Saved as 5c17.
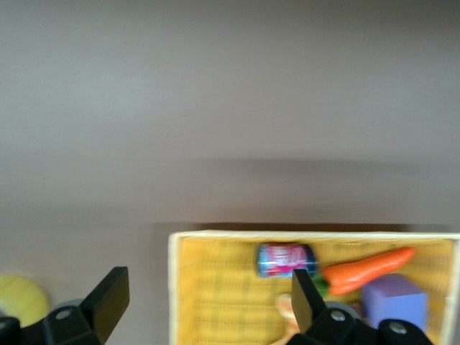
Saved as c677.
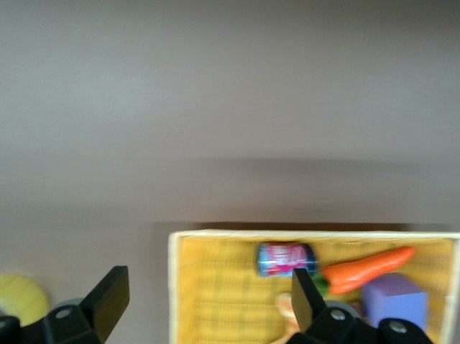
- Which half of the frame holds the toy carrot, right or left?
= right
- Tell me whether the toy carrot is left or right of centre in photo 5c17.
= right
